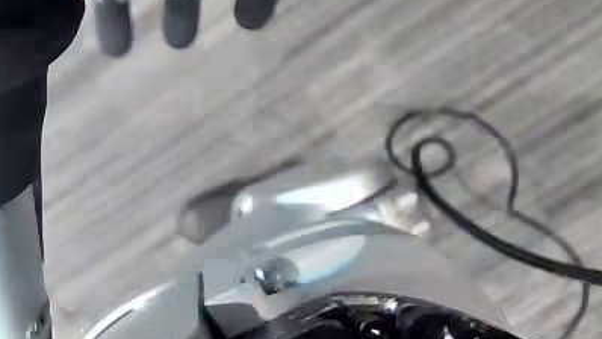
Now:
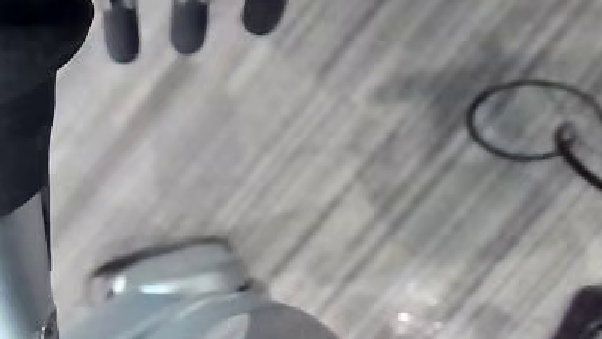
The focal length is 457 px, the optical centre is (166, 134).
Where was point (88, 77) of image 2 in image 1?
hidden
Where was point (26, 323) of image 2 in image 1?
moved
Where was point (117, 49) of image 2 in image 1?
on the gripper
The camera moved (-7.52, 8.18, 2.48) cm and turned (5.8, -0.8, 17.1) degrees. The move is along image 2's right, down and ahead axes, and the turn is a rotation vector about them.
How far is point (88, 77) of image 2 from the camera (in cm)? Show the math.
Same point in image 1: hidden, so can't triangulate
Estimated depth ≈ 67.1 cm
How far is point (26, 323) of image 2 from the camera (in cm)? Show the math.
Same point in image 1: it moved, so can't triangulate
Estimated depth ≈ 20.5 cm
